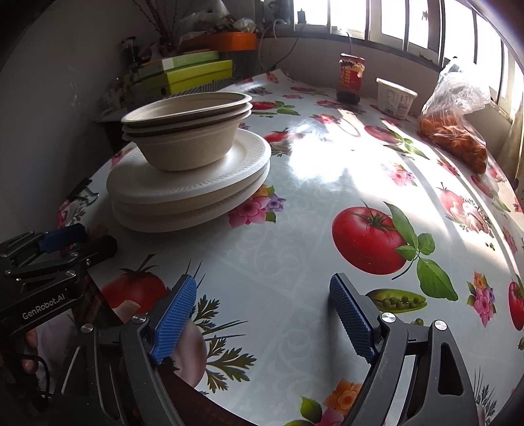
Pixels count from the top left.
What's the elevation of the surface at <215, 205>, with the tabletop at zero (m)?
0.017 m.
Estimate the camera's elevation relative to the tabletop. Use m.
0.117 m.
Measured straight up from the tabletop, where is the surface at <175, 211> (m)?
0.022 m.
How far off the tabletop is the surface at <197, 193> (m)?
0.032 m.
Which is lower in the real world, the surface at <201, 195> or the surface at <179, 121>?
The surface at <201, 195>.
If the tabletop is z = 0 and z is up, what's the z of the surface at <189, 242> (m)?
0.000 m.
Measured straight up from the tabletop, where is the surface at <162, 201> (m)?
0.033 m.
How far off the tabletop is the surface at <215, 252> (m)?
0.000 m.
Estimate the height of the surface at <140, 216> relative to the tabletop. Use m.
0.020 m.
